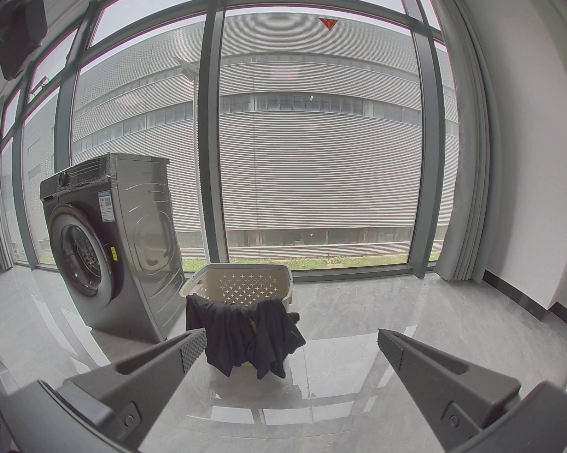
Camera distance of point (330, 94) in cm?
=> 99.3cm
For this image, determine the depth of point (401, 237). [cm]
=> 125.5cm
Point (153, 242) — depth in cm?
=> 71.2cm
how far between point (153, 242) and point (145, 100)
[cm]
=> 104.3cm
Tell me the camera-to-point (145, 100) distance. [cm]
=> 94.6cm
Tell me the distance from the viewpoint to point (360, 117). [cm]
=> 103.8cm
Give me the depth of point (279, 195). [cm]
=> 115.6cm
